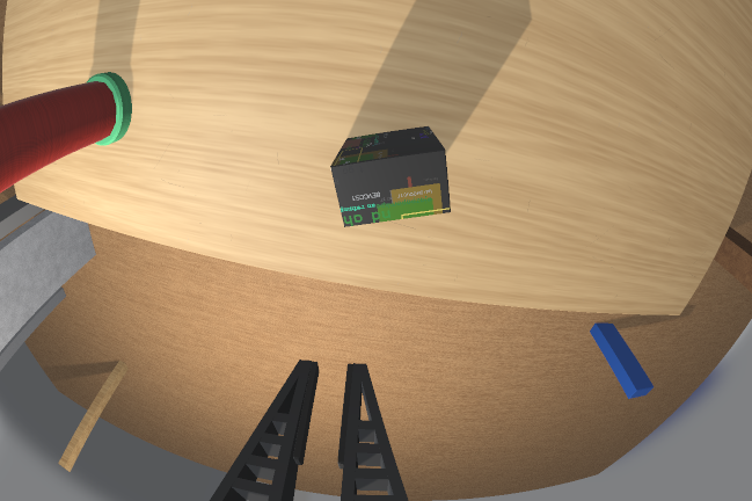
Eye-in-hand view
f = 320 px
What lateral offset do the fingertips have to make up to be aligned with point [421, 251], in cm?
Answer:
right 5.9cm
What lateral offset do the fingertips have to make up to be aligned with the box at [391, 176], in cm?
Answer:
right 2.3cm
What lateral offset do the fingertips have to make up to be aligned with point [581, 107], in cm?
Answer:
right 22.6cm
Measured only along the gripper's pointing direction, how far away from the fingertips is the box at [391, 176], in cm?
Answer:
approx. 13.7cm
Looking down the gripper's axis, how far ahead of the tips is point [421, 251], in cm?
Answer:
approx. 23.5cm
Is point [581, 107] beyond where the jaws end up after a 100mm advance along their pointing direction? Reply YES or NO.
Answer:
YES
